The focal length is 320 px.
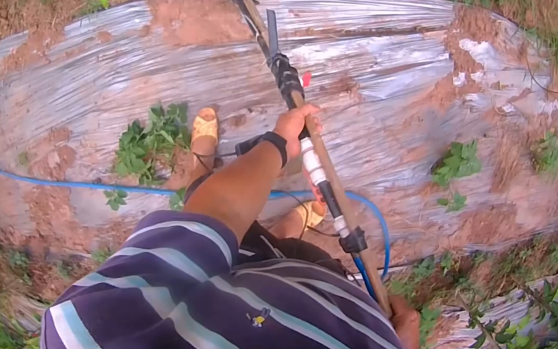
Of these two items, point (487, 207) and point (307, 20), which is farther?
point (487, 207)

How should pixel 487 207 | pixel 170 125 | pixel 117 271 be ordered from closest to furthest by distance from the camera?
pixel 117 271
pixel 170 125
pixel 487 207

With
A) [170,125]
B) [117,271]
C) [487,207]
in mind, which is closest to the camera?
[117,271]

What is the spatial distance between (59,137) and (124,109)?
1.245 ft

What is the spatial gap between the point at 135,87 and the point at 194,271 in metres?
1.079

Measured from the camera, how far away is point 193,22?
3.652ft

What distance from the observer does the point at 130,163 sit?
1062 mm

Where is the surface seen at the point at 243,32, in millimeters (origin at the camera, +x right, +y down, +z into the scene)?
(-141, -561, 1175)

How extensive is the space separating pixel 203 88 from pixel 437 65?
1.005m

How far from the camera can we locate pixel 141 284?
8.20 inches

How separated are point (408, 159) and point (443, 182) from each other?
18.8cm

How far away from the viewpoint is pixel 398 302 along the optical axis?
1.647 ft

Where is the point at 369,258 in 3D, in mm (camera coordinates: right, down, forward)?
(154, 149, 521)

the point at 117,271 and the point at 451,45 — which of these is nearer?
the point at 117,271

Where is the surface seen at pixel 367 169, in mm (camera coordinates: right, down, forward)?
(355, -13, 1253)

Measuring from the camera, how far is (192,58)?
3.717 ft

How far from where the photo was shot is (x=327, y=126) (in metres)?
1.241

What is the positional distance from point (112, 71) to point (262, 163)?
96.1 cm

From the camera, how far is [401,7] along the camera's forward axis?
1132mm

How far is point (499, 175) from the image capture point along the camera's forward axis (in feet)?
4.106

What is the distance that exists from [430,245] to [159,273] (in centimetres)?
134.4

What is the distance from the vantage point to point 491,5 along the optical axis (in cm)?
113.7
